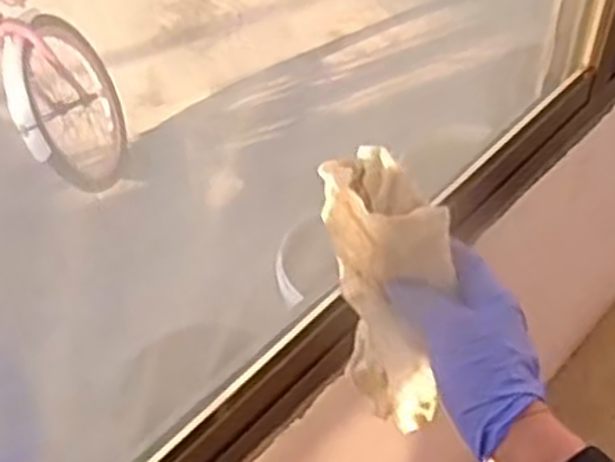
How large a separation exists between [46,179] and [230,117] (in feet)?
1.93

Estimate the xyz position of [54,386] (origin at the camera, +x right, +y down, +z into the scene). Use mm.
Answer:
(-795, 488, 2770)

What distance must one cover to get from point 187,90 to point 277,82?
12.67 inches

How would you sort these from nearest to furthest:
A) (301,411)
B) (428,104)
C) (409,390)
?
(409,390)
(301,411)
(428,104)

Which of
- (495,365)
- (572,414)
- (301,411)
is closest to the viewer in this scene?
(495,365)

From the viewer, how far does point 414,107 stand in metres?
2.60

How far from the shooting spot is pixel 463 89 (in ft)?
8.38

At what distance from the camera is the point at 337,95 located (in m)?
2.77

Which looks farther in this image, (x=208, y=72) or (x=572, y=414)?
(x=208, y=72)

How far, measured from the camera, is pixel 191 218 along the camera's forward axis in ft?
9.03

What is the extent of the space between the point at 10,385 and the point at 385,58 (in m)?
1.55

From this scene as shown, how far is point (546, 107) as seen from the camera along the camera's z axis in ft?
3.56

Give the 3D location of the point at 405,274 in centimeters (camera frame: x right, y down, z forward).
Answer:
(6.0, 2.6, 54.6)

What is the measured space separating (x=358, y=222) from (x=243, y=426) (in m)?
0.31

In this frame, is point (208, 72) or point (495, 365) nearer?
point (495, 365)

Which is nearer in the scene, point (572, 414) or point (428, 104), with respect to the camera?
point (572, 414)

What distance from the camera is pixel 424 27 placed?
9.363 feet

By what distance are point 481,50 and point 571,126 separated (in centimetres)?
159.5

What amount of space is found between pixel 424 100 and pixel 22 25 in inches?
44.54

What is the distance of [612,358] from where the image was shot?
1.79 meters

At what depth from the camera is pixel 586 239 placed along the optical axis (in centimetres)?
170.1

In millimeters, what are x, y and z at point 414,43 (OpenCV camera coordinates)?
(338, -589, 2807)

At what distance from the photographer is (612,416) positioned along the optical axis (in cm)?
170.3
